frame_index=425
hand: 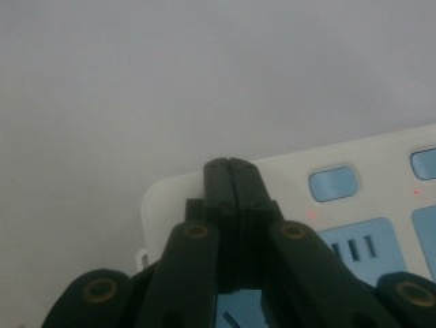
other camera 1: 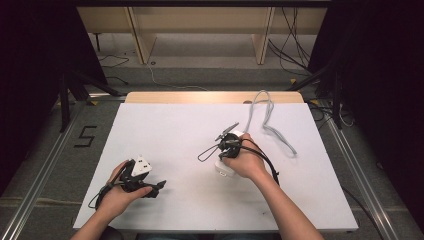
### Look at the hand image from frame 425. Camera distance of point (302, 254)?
6.5 cm

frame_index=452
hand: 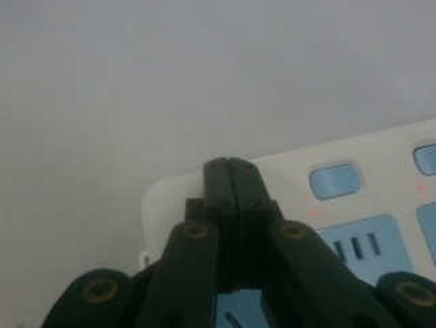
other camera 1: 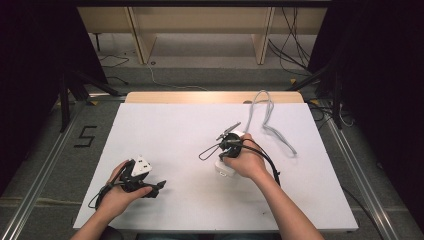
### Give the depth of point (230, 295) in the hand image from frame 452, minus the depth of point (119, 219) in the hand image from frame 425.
-5.0 cm

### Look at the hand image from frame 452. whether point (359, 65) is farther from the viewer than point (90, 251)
yes

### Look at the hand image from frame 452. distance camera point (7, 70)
15.0 cm

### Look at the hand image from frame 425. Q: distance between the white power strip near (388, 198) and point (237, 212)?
7.1 cm

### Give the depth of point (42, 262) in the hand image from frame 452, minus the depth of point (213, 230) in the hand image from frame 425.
5.6 cm

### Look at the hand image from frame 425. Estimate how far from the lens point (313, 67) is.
16.1 cm

